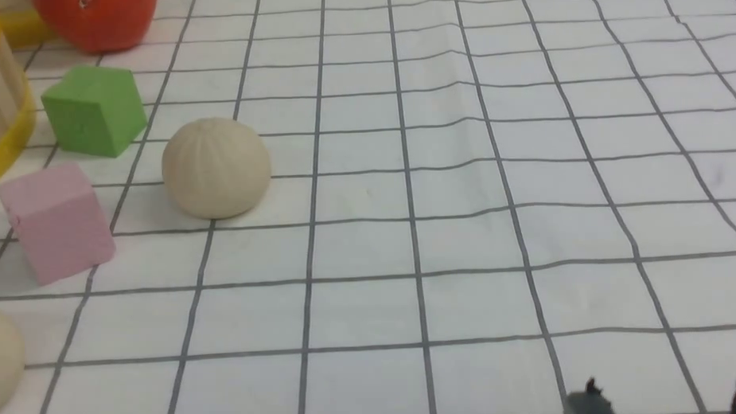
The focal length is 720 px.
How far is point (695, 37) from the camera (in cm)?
46.2
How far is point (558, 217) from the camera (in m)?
0.339
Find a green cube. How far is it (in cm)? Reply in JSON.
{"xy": [94, 109], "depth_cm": 37.3}
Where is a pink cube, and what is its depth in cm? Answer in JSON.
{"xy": [48, 199], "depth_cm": 30.4}
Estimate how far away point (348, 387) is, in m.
0.272
